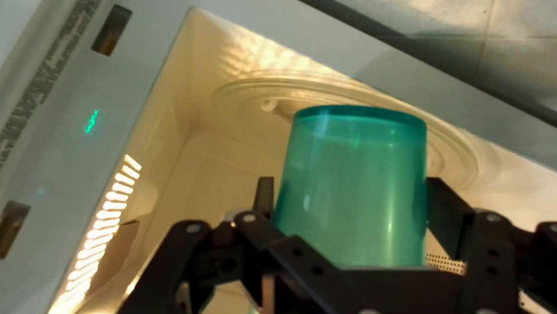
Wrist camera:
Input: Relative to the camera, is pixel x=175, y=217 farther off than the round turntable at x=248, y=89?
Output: Yep.
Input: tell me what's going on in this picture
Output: a black gripper is holding an upside-down green cup in front of an open, lit microwave.
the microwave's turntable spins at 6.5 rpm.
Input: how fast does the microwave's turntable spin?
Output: it spins at 6.5 rpm.
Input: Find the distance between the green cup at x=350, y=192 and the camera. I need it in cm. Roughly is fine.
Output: 14 cm.
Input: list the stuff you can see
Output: green cup, black gripper, microwave, turntable, tiles
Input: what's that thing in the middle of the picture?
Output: it's a green cup, held upside down by the gripper.
